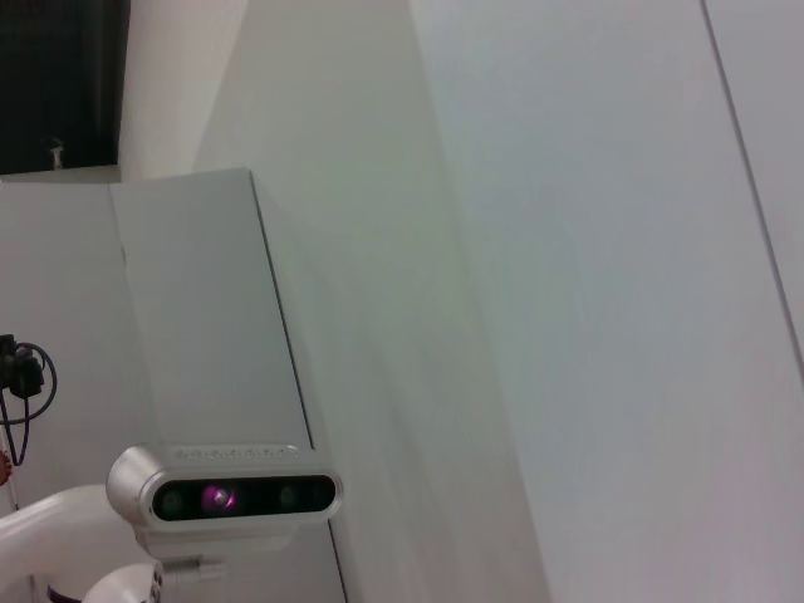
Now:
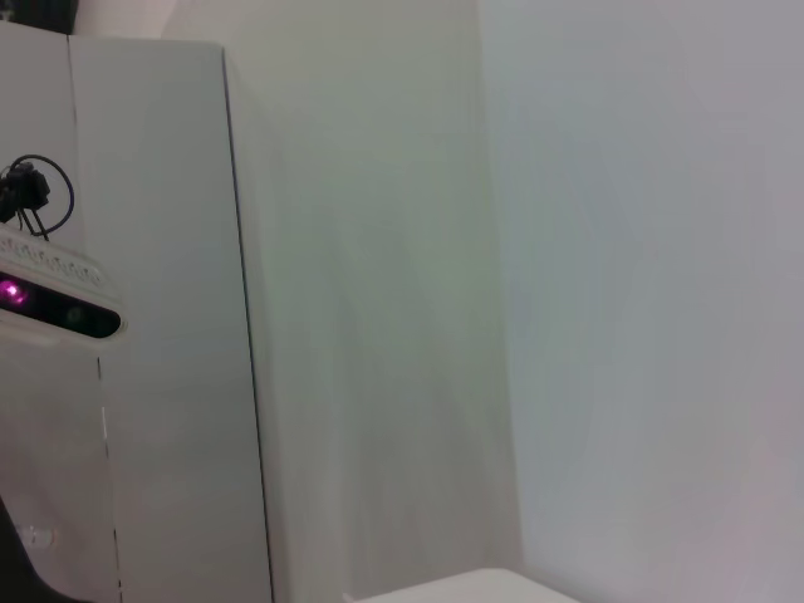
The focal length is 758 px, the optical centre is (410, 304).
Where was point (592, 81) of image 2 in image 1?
[548, 229]
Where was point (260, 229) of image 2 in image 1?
[304, 334]
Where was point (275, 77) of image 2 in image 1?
[298, 196]
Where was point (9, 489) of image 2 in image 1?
out of view
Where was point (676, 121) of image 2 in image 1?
[622, 268]
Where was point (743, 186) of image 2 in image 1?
[685, 329]
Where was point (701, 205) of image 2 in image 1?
[655, 344]
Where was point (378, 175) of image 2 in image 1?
[399, 283]
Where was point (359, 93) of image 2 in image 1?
[372, 210]
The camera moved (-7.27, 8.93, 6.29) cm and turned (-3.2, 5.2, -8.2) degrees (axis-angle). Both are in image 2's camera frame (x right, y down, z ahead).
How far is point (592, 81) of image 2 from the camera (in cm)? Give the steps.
In image 1: (548, 229)
Lens distortion: small
Without the rotation = (548, 229) rotated by (3.2, -5.2, 8.2) degrees = (491, 203)
Shift in y = 203 - 81 = 122 px
Pixels from centre = 203 - 304 = -101 px
Depth = (focal length * move down - pixels from centre * move ahead) / shift = (758 * 8.93 - (-101) * 6.29) / 122 = (6768.94 - (-635.29)) / 122 = 7404.23 / 122 = 60.7 cm
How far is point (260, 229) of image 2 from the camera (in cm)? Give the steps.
In image 1: (304, 334)
Lens distortion: small
Without the rotation = (304, 334) rotated by (3.2, -5.2, 8.2) degrees = (233, 271)
Shift in y = 271 - 229 = 42 px
Pixels from centre = 271 - 304 = -33 px
Depth = (focal length * move down - pixels from centre * move ahead) / shift = (758 * 8.93 - (-33) * 6.29) / 42 = (6768.94 - (-207.57)) / 42 = 6976.51 / 42 = 166.1 cm
